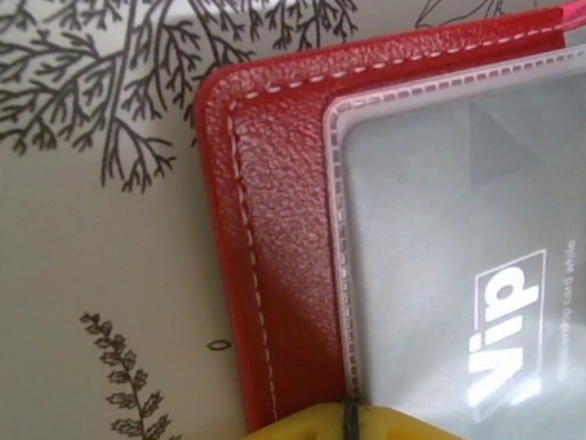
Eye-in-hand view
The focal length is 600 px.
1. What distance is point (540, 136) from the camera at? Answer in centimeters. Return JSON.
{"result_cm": 9}
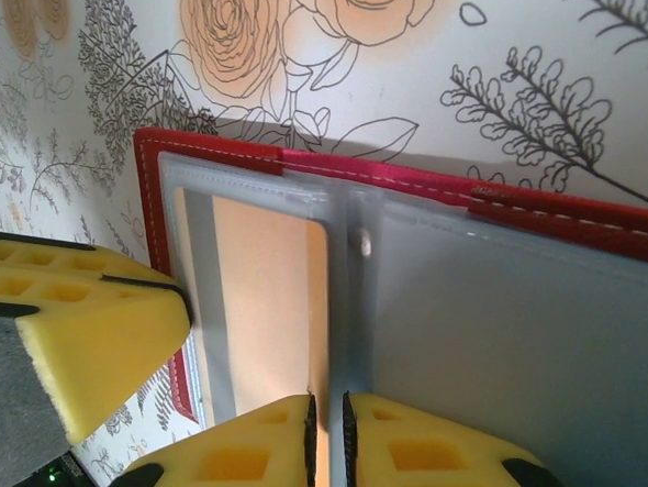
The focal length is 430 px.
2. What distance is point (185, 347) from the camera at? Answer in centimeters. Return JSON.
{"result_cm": 14}
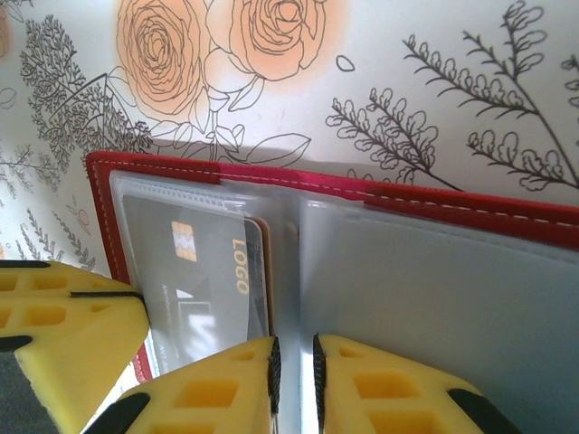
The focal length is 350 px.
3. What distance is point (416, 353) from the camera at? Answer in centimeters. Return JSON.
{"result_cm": 8}
